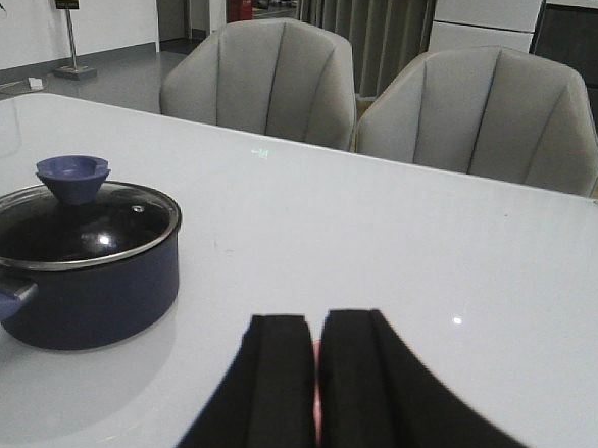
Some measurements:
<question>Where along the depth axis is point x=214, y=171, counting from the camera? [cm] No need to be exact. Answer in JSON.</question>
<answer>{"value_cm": 78}</answer>
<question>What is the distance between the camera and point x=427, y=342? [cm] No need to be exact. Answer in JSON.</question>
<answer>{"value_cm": 46}</answer>
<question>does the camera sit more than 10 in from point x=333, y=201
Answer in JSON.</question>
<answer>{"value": true}</answer>
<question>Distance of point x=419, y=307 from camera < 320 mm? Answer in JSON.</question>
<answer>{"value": false}</answer>
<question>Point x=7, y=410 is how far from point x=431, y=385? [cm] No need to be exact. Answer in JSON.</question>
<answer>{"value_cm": 39}</answer>
